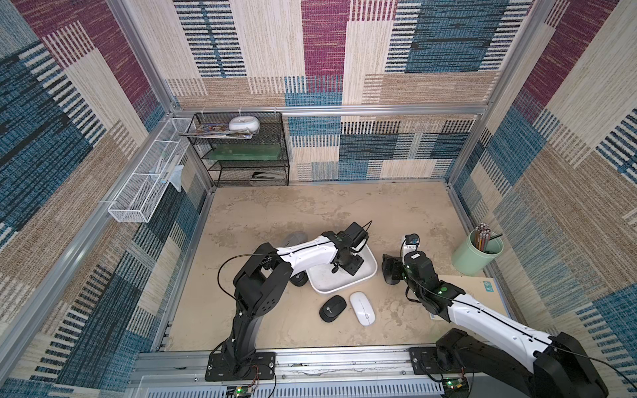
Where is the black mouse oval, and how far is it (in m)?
(331, 308), 0.835 m
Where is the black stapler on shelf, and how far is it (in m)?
(256, 174), 1.123 m
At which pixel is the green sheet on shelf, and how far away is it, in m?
(218, 152), 1.013 m
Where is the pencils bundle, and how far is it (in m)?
(483, 235), 0.830 m
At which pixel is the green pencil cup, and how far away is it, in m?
(474, 256), 0.830 m
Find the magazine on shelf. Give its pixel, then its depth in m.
(217, 129), 0.936 m
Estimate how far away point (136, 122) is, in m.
0.782
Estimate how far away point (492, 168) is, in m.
0.971
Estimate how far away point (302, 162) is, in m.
1.173
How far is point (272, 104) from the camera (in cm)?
94.9
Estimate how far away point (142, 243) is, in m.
0.801
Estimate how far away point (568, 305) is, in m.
0.684
